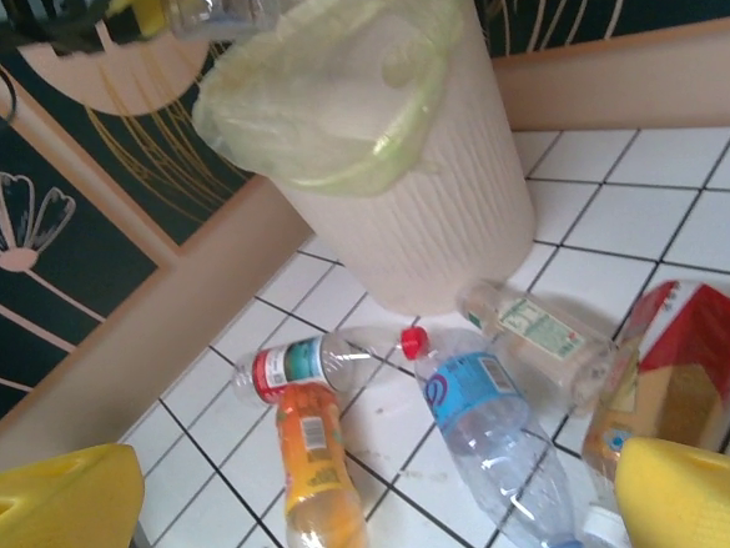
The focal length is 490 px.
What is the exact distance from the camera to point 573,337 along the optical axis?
1.207 ft

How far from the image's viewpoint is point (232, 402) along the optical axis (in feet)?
2.004

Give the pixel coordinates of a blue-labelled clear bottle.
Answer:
[492, 432]

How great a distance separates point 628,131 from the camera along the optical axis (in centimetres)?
59.4

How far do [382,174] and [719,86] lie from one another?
37.9cm

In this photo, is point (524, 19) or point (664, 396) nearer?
point (664, 396)

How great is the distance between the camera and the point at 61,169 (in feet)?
2.108

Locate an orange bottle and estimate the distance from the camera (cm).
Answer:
(318, 482), 39.1 cm

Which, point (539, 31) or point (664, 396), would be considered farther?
point (539, 31)

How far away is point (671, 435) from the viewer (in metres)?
0.288

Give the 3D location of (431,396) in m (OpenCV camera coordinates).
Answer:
(0.052, 0.097, 0.388)

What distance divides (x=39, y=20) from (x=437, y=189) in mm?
304

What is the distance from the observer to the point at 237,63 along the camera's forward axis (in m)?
0.519

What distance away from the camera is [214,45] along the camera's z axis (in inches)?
29.17

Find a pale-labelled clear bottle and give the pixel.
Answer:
[535,332]

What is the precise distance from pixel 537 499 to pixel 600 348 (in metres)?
0.119

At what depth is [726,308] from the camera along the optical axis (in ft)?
1.051

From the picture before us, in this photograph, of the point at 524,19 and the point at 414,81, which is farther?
the point at 524,19

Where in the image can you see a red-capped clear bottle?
(323, 362)

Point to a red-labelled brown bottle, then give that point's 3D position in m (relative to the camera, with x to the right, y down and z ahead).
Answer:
(679, 357), at (0.199, 0.053, 0.307)

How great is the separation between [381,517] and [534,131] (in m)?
0.544

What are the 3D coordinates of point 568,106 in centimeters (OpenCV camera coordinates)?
(26.1, -21.4, 63.3)
